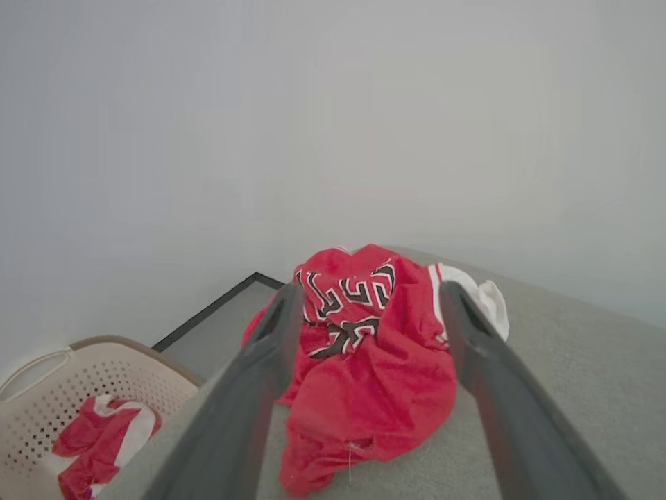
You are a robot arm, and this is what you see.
The 3D distance between the spot at pixel column 311, row 158 and the spot at pixel column 138, row 233 comes to 0.336 m.
Along the camera's viewing axis, the basket at column 34, row 409 is 0.552 m out.
Comparing how far the spot at pixel column 569, row 152 and the spot at pixel column 325, row 328 are from the camera, the nearer is the spot at pixel column 325, row 328.
The spot at pixel column 522, row 41 has a depth from the camera of 0.417 m.
The spot at pixel column 138, row 233 appears at a camera distance of 0.636 m.
The spot at pixel column 603, row 282 is at a depth of 0.493 m.
